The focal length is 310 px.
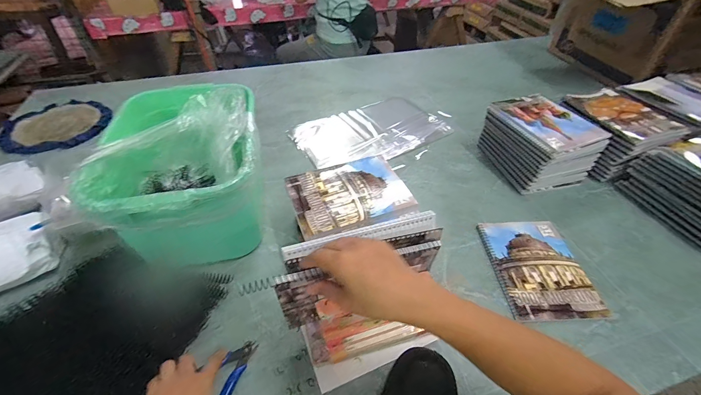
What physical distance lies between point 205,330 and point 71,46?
7.530 ft

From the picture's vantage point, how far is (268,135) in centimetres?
84.7

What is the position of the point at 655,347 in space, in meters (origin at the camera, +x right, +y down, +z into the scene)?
(0.463, 0.228, 0.476)

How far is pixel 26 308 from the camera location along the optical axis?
1.511 feet

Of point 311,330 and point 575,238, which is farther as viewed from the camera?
point 575,238

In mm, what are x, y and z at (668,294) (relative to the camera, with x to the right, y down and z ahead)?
(544, 165, 536)

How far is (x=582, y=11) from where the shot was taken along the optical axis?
111.6 cm

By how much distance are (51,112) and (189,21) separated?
1.094 metres

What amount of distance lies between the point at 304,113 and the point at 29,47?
2.021 m

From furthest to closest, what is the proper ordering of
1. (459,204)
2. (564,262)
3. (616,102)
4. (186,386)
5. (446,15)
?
1. (446,15)
2. (616,102)
3. (459,204)
4. (564,262)
5. (186,386)

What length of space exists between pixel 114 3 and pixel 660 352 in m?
2.600

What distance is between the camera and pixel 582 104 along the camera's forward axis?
29.80 inches

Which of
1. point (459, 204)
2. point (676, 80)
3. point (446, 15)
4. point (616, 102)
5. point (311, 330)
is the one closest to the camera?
point (311, 330)

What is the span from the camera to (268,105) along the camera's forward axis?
0.959m

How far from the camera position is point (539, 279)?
0.541 metres

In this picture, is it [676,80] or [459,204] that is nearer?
[459,204]

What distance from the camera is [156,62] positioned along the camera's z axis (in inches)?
80.59

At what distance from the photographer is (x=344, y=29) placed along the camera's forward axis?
171.1cm

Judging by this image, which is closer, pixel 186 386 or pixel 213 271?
pixel 186 386

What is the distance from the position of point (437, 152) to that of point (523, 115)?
0.204 metres

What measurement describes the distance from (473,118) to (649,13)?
57.2 cm

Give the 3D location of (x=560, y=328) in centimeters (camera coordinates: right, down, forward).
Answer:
(32.5, 20.3, 48.5)

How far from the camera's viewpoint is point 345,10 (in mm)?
1705
